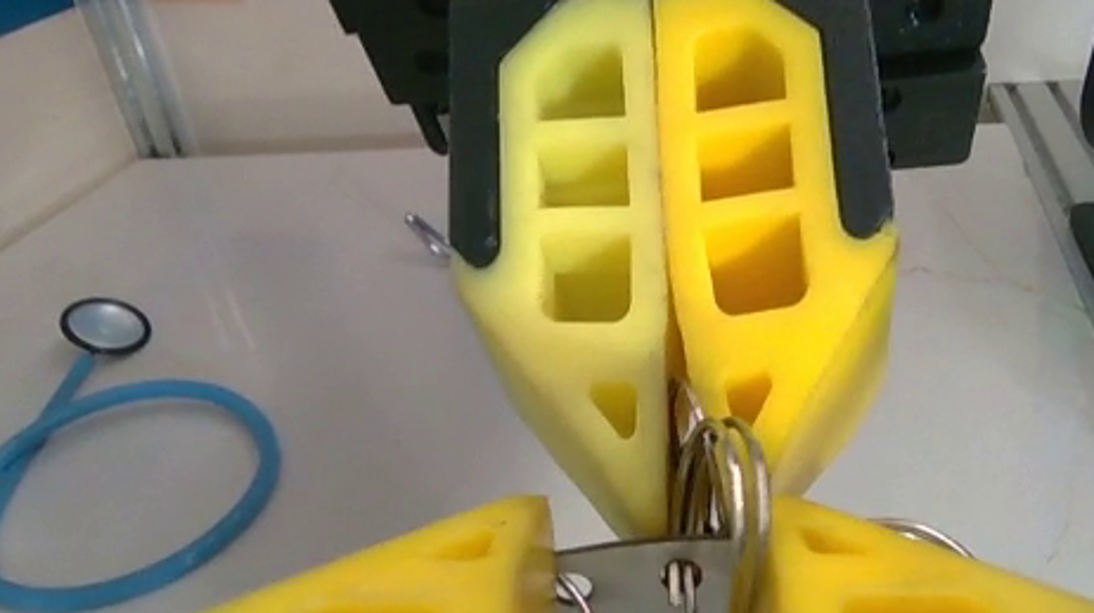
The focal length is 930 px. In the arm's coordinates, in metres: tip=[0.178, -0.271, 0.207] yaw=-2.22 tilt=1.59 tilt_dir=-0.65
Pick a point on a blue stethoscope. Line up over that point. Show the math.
Blue stethoscope: at (176, 394)
Spot straight below the gripper: (646, 544)
Offset right in the picture ≈ -0.261 m
Offset up in the picture ≈ 0.309 m
Picture right, in the arm's axes = (cos(yaw), sin(yaw)) = (cos(-2.22), sin(-2.22)) = (-0.605, -0.797)
Picture up, in the arm's axes = (-sin(yaw), cos(yaw)) = (0.797, -0.605)
Move = offset right × picture right + offset up × picture up = -0.261 × (-0.605, -0.797) + 0.309 × (0.797, -0.605) = (0.404, 0.021) m
New position = tip + move = (0.178, -0.271) + (0.404, 0.021) = (0.582, -0.250) m
Length of the move = √(0.404² + 0.021²) = 0.405 m
Lined up before the move (within 0.02 m)? 0.405 ≥ 0.02, so no
